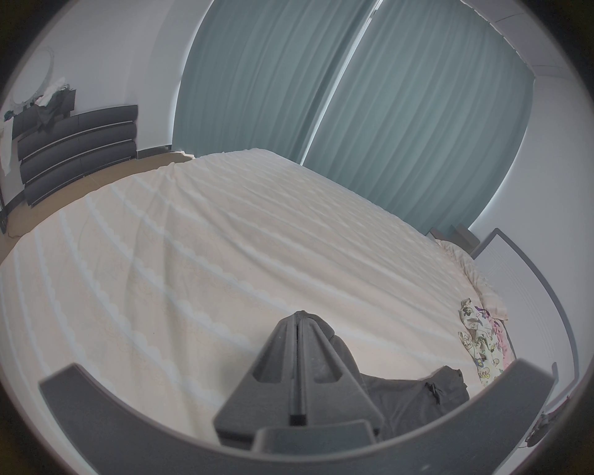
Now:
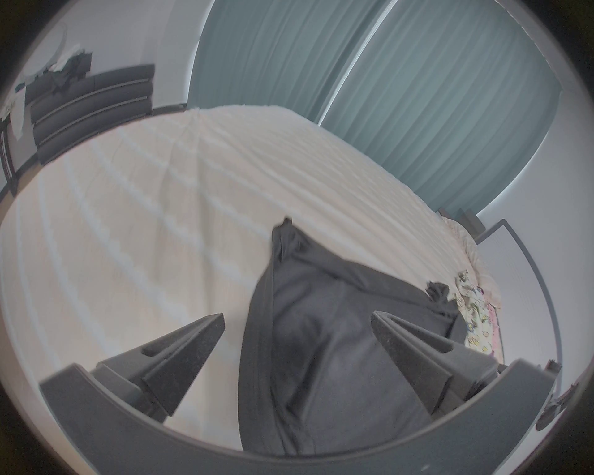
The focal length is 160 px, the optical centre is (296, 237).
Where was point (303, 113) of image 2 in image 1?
[285, 151]
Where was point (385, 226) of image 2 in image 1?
[381, 283]
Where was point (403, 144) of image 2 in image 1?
[387, 172]
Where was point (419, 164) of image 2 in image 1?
[405, 189]
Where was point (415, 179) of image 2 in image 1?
[404, 205]
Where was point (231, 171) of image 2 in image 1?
[202, 256]
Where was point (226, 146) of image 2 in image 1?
[198, 217]
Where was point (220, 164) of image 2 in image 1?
[190, 246]
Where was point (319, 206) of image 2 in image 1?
[306, 285]
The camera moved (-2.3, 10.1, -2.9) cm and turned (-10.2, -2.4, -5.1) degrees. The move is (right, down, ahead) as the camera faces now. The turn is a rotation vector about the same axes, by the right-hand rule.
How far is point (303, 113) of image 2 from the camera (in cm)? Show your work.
Same point in image 1: (285, 151)
Lens distortion: too large to triangulate
Depth ≈ 116.4 cm
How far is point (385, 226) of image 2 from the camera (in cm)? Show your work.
Same point in image 1: (381, 283)
Lens distortion: too large to triangulate
Depth ≈ 41.2 cm
